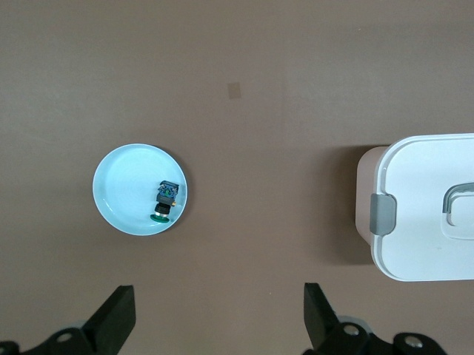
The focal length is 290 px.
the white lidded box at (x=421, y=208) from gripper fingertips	15.6 in.
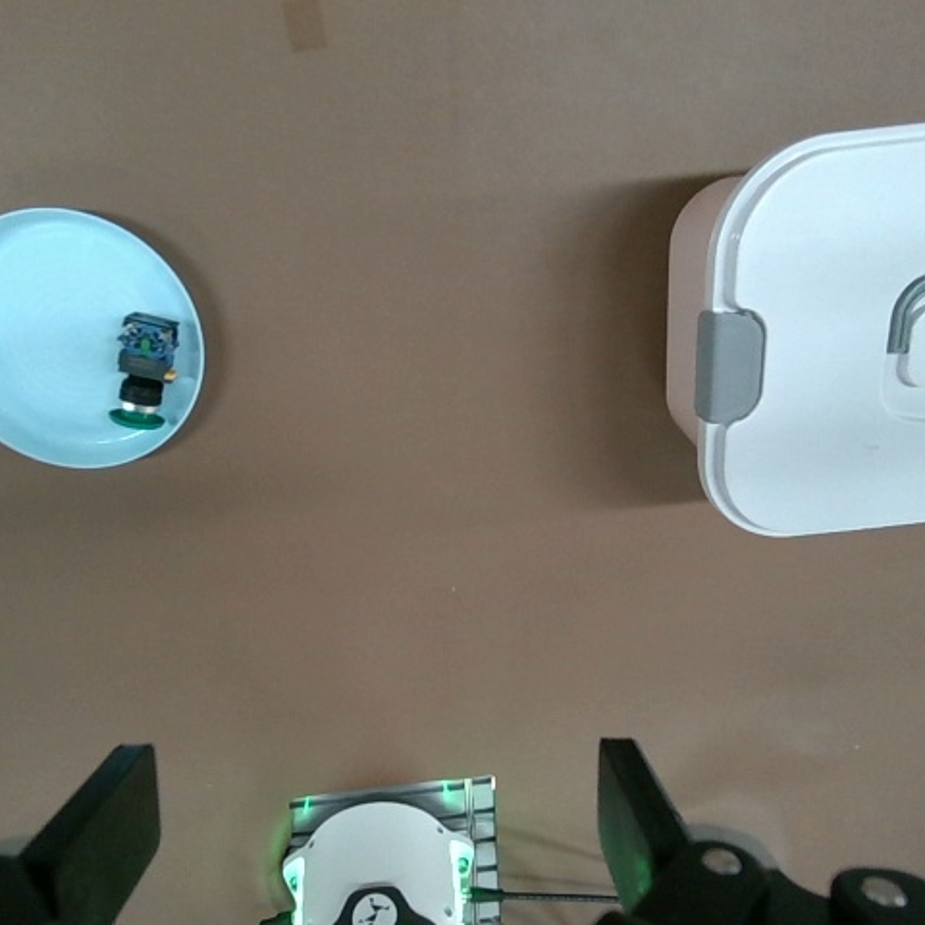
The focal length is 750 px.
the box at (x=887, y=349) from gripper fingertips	15.6 in.
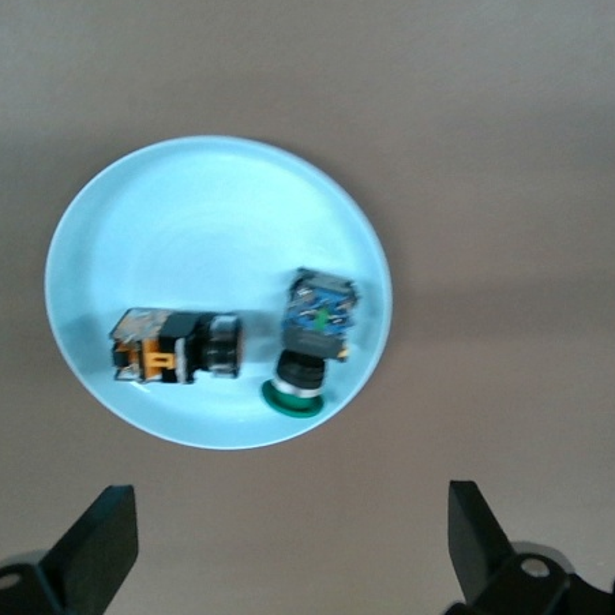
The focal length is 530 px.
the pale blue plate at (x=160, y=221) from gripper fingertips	7.0 in.
